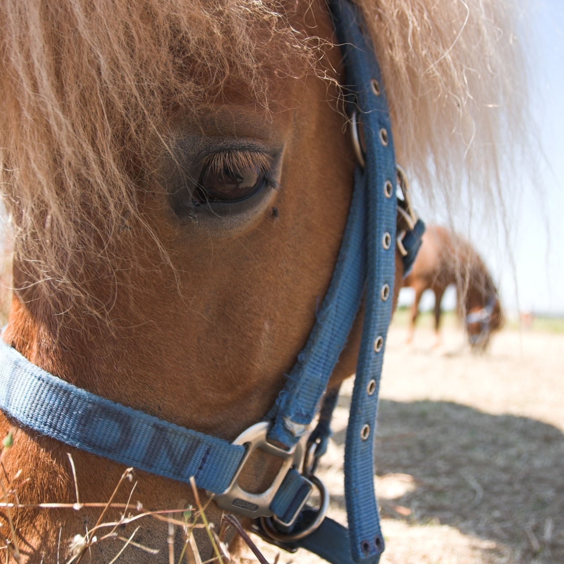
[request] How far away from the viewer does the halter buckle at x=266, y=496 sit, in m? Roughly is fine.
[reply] 0.38 metres
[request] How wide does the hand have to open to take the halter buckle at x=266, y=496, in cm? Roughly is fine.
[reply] 4 centimetres
